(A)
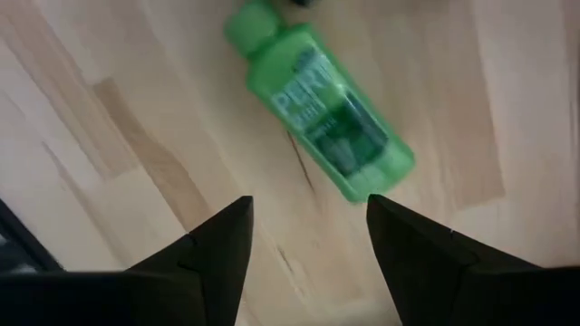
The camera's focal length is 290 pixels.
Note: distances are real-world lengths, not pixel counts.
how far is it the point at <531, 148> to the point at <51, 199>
267 mm or so.
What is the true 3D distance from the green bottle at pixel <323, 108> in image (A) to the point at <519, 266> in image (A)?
roughly 79 mm
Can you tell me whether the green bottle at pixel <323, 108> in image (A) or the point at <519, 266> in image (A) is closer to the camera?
The closer one is the point at <519, 266> in image (A).
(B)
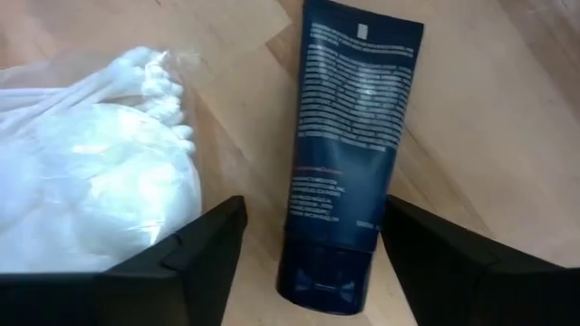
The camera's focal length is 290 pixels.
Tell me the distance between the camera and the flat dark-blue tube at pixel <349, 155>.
It's 90 mm away.
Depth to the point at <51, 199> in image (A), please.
About 176 mm from the camera.
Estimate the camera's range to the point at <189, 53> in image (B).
I'd estimate 105 mm.
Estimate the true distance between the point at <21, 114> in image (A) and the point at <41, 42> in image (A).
I'd say 43 mm.
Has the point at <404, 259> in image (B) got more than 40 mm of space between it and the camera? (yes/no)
Yes.
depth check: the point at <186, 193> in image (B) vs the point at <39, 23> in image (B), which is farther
the point at <39, 23> in image (B)
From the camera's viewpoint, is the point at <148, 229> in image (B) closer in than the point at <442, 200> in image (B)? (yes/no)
Yes.
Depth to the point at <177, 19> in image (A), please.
It's 133 mm away.
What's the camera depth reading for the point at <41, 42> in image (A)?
I'd estimate 140 mm.
